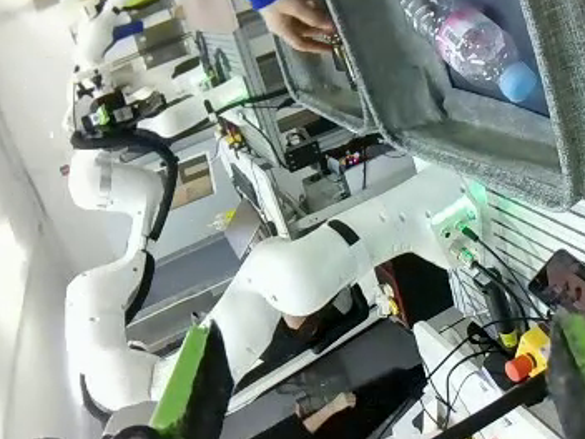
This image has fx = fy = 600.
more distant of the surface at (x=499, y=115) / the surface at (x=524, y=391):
surface at (x=524, y=391)
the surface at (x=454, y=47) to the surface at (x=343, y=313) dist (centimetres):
261
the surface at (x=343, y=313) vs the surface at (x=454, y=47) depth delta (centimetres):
253
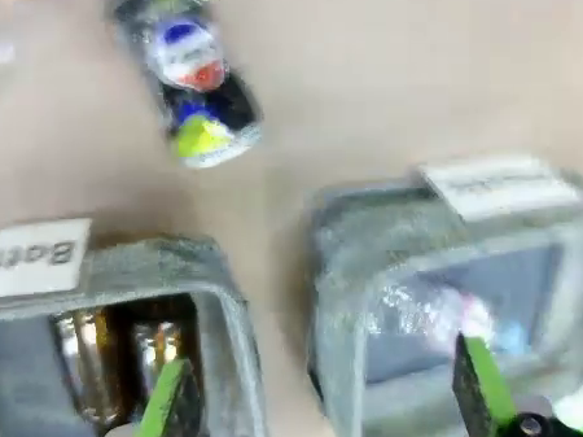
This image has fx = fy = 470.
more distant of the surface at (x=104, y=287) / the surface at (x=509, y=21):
surface at (x=509, y=21)
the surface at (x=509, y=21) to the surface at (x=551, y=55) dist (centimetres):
6
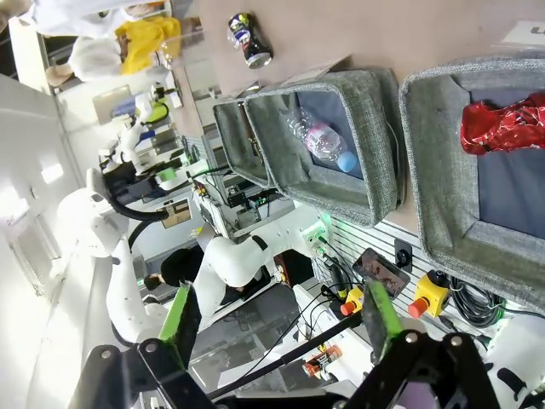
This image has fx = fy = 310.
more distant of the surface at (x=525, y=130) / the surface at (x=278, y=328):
surface at (x=278, y=328)
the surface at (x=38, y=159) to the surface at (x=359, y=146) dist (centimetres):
441
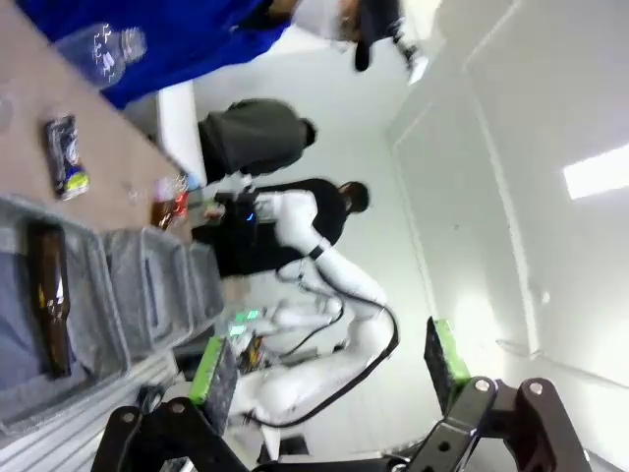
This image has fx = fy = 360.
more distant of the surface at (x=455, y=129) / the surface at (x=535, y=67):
surface at (x=455, y=129)
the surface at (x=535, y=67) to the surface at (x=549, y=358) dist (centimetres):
188
